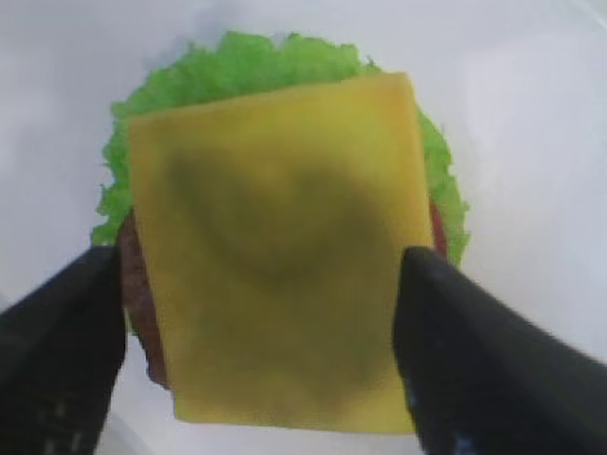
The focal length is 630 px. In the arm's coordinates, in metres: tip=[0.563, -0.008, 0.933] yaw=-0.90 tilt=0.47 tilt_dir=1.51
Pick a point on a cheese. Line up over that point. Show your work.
Cheese: at (284, 248)
Where the gripper would land: (320, 249)
Error right in the image: about -0.011 m
Error up in the image: about -0.001 m
Image right, in the arm's axes = (cos(yaw), sin(yaw)) = (cos(-0.90), sin(-0.90)) = (0.622, -0.783)
Image up, in the arm's axes = (-sin(yaw), cos(yaw)) = (0.783, 0.622)
Move = error right * image right + error up * image up = -0.011 * (0.622, -0.783) + (-0.001) * (0.783, 0.622) = (-0.008, 0.008) m
New position = tip + move = (0.563, -0.008) + (-0.008, 0.008) = (0.555, 0.000) m
Length of the move = sqrt((-0.008)^2 + 0.008^2) = 0.011 m
Already lined up (within 0.02 m)? 0.011 < 0.02, so yes
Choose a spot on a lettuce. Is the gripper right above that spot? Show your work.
Lettuce: at (270, 54)
Where the gripper would land: (320, 249)
Error right in the image: about -0.023 m
Error up in the image: about 0.054 m
Image right, in the arm's axes = (cos(yaw), sin(yaw)) = (cos(-0.90), sin(-0.90)) = (0.622, -0.783)
Image up, in the arm's axes = (-sin(yaw), cos(yaw)) = (0.783, 0.622)
Move = error right * image right + error up * image up = -0.023 * (0.622, -0.783) + 0.054 * (0.783, 0.622) = (0.028, 0.052) m
New position = tip + move = (0.563, -0.008) + (0.028, 0.052) = (0.591, 0.044) m
Length of the move = sqrt(0.028^2 + 0.052^2) = 0.059 m
Lined up (within 0.02 m)? 0.059 >= 0.02, so no
